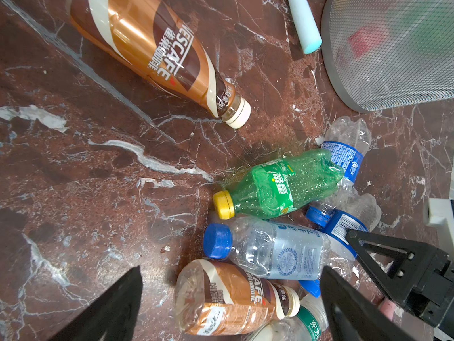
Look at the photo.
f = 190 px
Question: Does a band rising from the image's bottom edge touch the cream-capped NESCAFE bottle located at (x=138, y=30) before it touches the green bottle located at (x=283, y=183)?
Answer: no

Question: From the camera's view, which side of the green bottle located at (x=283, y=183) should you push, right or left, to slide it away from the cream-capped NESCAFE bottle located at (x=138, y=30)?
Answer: left

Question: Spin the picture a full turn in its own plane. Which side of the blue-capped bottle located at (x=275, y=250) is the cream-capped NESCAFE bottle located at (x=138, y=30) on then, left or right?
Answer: left

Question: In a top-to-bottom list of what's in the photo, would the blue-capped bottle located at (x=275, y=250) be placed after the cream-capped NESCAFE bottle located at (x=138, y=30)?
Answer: yes

